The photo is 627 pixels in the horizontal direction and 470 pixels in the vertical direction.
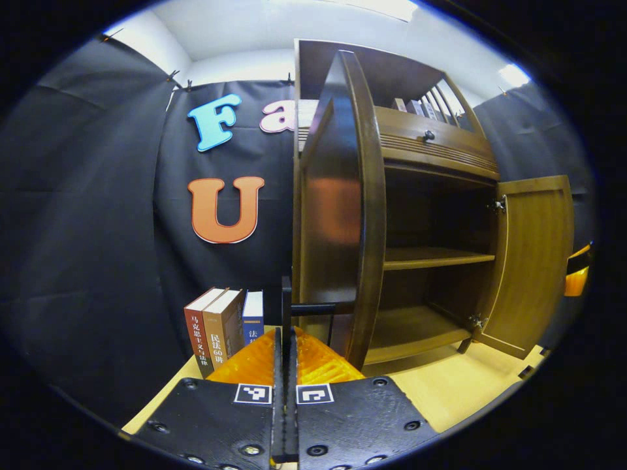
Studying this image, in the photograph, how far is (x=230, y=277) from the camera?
799 mm

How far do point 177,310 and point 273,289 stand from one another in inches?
18.95

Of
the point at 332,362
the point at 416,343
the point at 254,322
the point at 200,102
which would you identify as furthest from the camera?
the point at 200,102

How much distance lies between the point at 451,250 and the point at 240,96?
1.148m

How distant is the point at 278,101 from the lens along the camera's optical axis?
781 millimetres

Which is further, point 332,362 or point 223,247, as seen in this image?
point 223,247

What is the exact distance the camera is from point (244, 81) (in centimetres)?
76.3

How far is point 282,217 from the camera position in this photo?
0.817 meters

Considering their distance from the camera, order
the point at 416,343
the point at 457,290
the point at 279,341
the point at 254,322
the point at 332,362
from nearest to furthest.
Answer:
the point at 332,362 → the point at 279,341 → the point at 254,322 → the point at 416,343 → the point at 457,290

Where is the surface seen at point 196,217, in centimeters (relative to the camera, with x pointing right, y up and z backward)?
(-48.0, 8.7, -76.1)

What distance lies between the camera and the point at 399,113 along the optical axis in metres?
0.368

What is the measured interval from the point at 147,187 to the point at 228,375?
898 millimetres

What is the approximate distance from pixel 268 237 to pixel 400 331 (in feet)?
2.040

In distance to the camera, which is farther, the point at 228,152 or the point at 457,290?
the point at 228,152

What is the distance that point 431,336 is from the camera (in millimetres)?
497

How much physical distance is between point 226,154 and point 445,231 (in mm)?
953

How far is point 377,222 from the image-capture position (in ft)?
0.489

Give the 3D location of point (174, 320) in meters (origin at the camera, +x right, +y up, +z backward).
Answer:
(-0.631, -0.455, -0.738)

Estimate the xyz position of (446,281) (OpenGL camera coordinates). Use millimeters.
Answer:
(512, -192, -664)

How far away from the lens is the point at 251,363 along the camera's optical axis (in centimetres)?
8.5

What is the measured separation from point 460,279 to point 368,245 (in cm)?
66.0

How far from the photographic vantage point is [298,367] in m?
0.084

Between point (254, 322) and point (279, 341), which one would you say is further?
point (254, 322)
